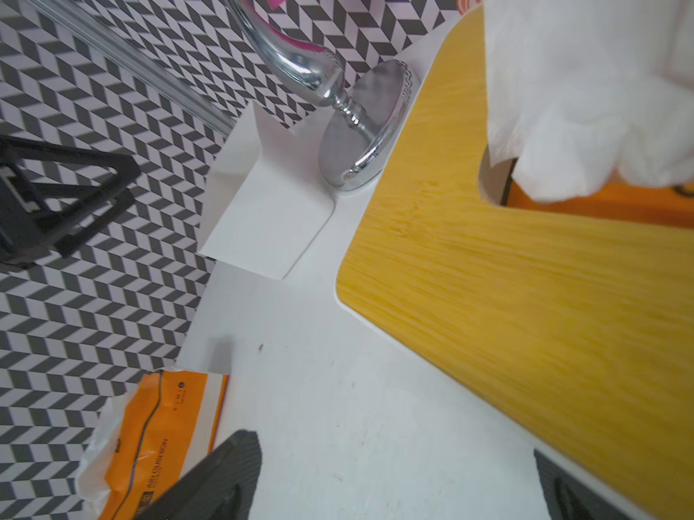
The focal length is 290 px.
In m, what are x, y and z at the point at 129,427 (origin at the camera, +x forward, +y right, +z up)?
(0.328, -0.229, -0.167)

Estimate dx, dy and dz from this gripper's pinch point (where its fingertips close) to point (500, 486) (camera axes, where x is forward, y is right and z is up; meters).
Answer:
(0.037, 0.064, -0.049)

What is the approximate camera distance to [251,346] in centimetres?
36.1

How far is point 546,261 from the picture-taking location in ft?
0.245

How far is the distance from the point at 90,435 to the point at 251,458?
0.639 meters

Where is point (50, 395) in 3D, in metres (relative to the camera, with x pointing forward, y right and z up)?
(0.508, -0.469, -0.203)

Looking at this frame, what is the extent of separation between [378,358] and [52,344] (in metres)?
0.579

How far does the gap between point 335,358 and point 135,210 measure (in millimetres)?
552

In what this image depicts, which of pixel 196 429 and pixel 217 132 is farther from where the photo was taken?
pixel 217 132

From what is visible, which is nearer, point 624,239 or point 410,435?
point 624,239

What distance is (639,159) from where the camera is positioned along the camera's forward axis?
5.6cm

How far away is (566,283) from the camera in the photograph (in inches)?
2.70

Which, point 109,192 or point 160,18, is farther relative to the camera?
point 160,18

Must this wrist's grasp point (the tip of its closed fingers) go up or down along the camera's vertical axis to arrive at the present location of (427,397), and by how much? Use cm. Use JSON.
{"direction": "down", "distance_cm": 2.7}

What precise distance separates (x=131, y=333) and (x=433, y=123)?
0.652m

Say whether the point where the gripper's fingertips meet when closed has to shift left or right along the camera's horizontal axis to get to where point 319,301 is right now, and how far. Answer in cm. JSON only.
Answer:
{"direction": "left", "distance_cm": 3.6}

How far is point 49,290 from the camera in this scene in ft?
1.691

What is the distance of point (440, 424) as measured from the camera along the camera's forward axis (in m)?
0.164

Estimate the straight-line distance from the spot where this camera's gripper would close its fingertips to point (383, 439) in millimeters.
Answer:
115

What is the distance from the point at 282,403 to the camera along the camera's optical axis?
0.282m

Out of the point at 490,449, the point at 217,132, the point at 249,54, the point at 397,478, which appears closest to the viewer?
the point at 490,449

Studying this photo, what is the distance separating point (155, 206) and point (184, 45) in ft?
0.916

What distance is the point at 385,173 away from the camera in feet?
0.503

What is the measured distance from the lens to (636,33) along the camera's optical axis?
0.166ft

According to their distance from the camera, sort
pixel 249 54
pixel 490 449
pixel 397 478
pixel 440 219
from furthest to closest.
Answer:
pixel 249 54 > pixel 397 478 > pixel 490 449 > pixel 440 219

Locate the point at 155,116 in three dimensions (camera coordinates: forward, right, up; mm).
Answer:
(632, -375, 266)

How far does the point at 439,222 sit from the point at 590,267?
0.056 meters
